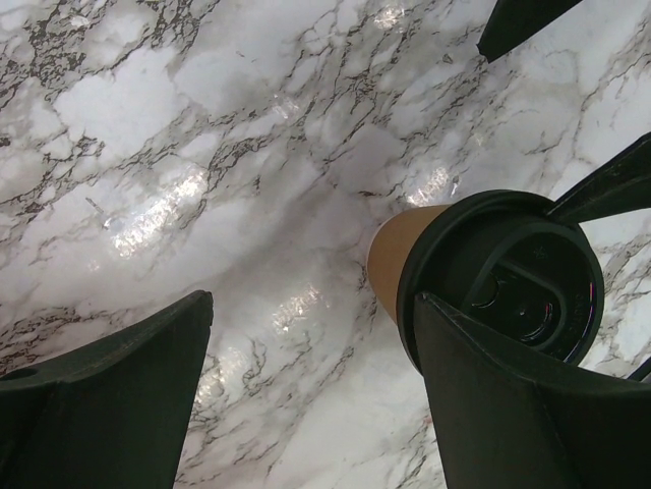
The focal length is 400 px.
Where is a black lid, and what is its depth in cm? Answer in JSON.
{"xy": [519, 270], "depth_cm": 14.8}
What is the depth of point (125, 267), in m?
0.213
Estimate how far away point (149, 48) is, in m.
0.198
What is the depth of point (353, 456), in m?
0.264
